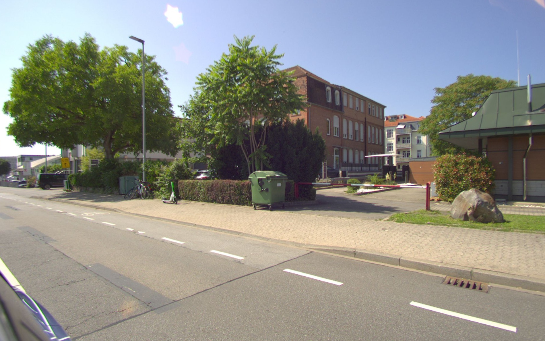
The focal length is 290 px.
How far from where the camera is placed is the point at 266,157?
12442 millimetres

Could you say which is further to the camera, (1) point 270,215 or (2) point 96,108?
(2) point 96,108

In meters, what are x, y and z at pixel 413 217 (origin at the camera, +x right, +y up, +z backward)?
(3.87, -1.26, -7.89)

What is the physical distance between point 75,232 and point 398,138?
274 ft

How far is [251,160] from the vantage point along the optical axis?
1441 cm

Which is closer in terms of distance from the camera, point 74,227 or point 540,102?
point 74,227

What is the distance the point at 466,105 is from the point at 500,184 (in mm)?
30210

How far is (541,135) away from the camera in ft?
43.0

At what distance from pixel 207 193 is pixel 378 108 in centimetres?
4583

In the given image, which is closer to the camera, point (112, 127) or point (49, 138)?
point (112, 127)

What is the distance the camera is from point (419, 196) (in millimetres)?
18191

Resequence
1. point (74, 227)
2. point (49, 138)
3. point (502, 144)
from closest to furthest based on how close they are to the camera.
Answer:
1. point (74, 227)
2. point (502, 144)
3. point (49, 138)

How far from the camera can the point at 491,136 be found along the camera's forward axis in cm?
1420

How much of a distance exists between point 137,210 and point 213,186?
11.6ft

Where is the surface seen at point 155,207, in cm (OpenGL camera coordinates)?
(-551, -168, -1337)

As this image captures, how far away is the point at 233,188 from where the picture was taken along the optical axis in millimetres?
11968

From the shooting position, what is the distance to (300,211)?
34.1 feet

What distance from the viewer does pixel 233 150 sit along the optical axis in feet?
49.1

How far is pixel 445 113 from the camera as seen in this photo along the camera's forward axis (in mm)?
40854

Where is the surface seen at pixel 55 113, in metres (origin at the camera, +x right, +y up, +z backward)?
(-15.81, 4.06, -20.64)

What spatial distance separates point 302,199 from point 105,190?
51.3 feet

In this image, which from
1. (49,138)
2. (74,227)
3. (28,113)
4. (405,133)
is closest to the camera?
(74,227)

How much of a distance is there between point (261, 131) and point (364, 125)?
36.4 metres
